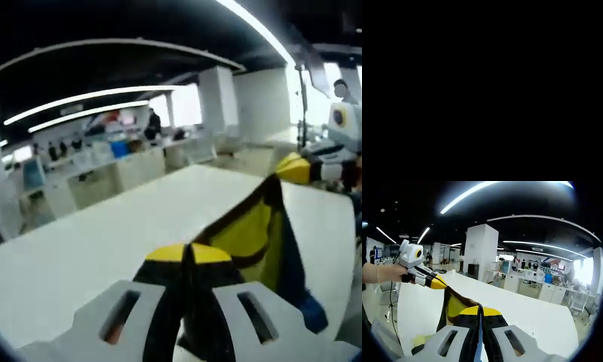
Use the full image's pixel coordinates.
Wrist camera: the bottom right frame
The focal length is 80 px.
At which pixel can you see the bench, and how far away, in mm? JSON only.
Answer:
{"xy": [524, 312], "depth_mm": 518}

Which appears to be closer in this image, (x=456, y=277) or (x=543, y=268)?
(x=456, y=277)

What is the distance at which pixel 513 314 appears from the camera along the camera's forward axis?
50.4 cm

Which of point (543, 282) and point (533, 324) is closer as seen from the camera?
point (533, 324)

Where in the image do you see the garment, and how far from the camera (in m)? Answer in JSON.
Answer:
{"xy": [454, 307], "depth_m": 0.157}

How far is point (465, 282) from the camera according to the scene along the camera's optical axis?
1.151 m

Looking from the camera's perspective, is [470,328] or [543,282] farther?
[543,282]

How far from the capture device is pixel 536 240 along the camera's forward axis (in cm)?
348.9

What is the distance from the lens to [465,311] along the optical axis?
8.9cm

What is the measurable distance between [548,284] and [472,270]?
8.191 feet

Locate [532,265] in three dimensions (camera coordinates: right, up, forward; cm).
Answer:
(372.7, 44.8, 488.1)

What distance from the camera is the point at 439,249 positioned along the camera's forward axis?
490.1 centimetres

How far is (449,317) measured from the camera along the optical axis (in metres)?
0.152

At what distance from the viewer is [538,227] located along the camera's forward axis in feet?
7.191

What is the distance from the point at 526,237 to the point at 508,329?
4699mm

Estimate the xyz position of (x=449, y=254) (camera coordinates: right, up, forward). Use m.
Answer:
(-1.996, 1.147, 4.761)

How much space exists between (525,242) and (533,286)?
2.659 meters

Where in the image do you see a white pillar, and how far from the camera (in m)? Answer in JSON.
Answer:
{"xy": [480, 252], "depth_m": 2.900}

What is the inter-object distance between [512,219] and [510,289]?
2517 mm

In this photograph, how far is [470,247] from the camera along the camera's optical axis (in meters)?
3.223
